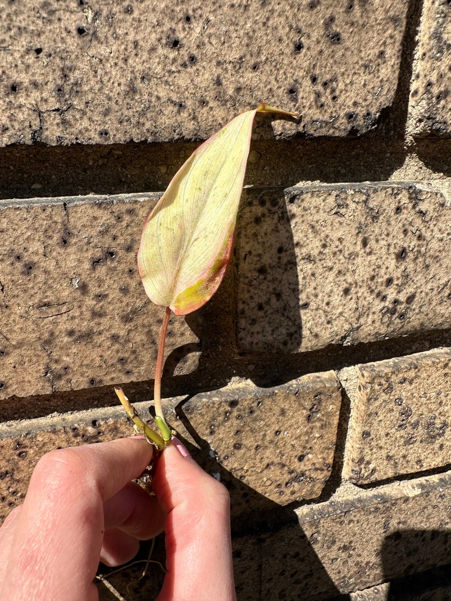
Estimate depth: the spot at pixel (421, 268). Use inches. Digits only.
10.3
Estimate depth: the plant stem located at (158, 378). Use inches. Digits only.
9.3
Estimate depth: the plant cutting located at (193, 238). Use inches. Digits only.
8.6
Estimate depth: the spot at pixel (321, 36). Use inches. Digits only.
8.9
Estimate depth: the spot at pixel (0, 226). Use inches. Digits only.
8.8
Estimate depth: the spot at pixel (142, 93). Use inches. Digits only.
8.8
